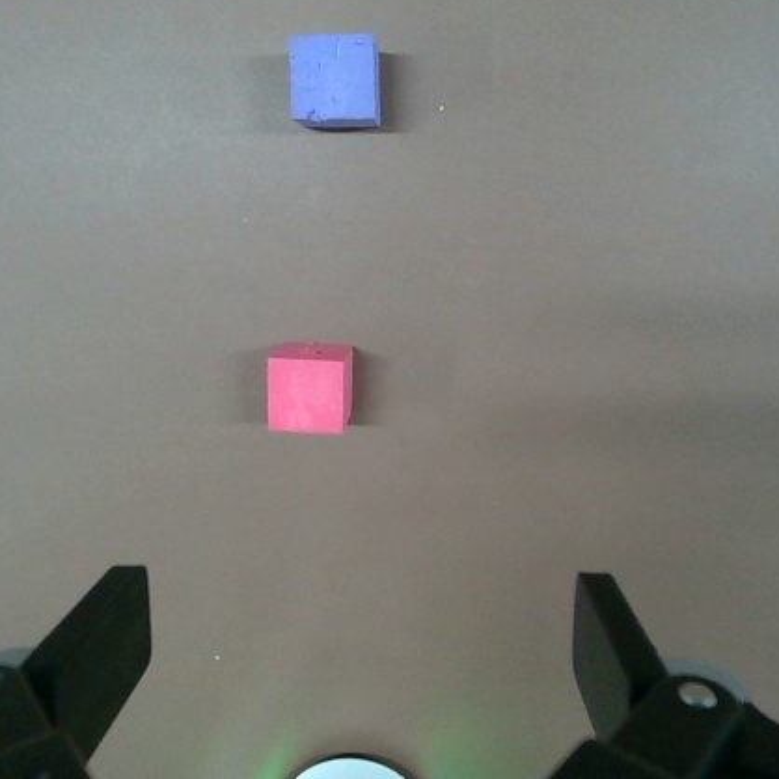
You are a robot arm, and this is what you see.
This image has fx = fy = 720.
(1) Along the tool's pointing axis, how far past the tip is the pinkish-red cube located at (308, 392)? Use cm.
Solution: Roughly 39.6 cm ahead of the tips.
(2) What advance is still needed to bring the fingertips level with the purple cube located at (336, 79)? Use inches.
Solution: 14.7 in from the fingertips.
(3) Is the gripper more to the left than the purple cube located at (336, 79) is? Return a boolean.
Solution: False
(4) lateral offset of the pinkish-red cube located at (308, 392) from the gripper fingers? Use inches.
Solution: From here, 2.7 in to the left.
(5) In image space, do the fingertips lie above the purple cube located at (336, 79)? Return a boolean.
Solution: False.
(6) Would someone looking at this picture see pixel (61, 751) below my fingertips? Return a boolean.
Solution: True.
